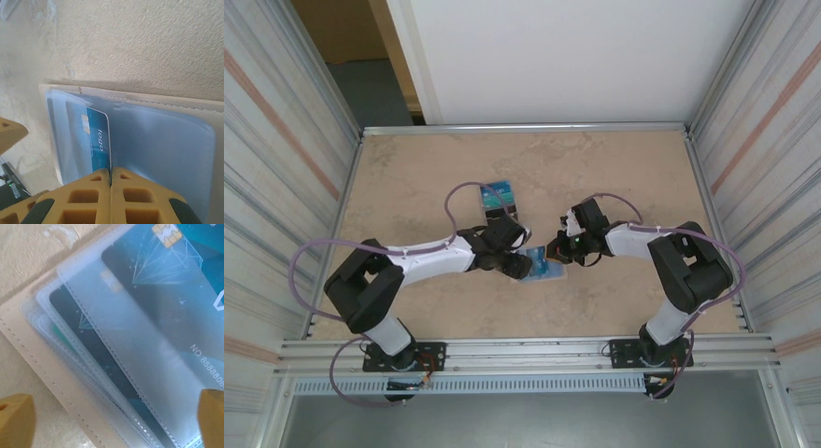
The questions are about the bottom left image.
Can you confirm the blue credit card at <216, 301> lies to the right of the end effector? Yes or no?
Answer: Yes
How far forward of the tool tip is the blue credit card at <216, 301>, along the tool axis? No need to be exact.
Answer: In the gripper's forward direction, the gap from the tips to the blue credit card at <216, 301> measures 3cm.
